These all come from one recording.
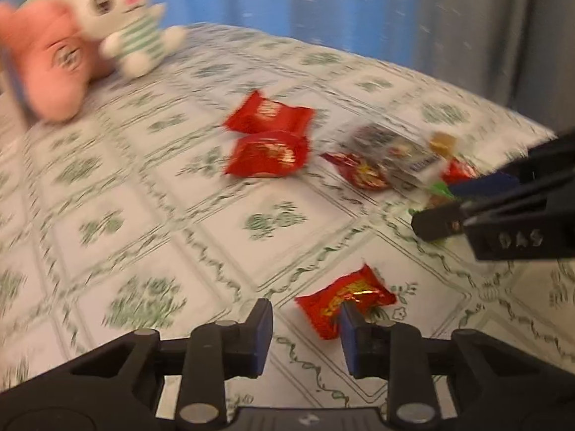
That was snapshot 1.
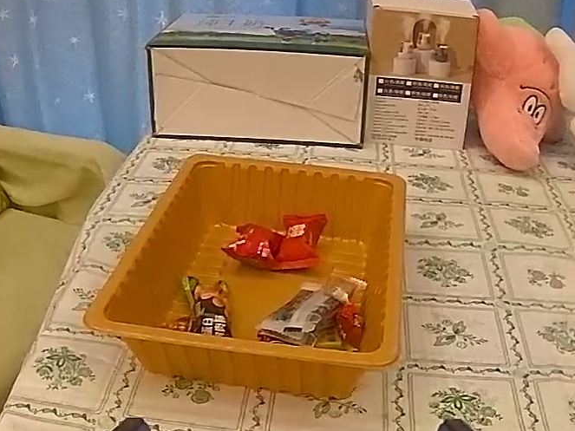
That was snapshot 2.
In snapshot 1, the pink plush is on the left.
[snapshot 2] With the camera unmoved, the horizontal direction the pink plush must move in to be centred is left.
